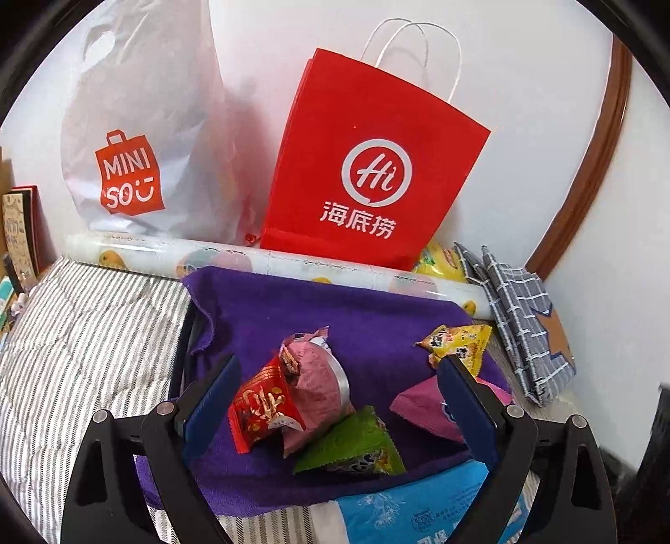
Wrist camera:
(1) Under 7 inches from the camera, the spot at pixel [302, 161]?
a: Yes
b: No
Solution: b
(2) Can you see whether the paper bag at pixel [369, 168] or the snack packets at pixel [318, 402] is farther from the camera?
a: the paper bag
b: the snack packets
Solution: a
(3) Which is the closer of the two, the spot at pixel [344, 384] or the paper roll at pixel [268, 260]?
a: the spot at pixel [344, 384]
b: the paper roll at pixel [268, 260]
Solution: a
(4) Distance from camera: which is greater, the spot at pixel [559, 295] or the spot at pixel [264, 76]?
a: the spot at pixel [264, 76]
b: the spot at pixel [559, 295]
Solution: b
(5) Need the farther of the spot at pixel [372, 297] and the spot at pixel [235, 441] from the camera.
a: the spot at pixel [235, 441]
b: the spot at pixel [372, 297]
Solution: b
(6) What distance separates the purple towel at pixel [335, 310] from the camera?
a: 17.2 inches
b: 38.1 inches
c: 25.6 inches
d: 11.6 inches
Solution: d
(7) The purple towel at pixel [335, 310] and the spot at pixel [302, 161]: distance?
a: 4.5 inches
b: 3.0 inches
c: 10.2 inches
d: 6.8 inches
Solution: d
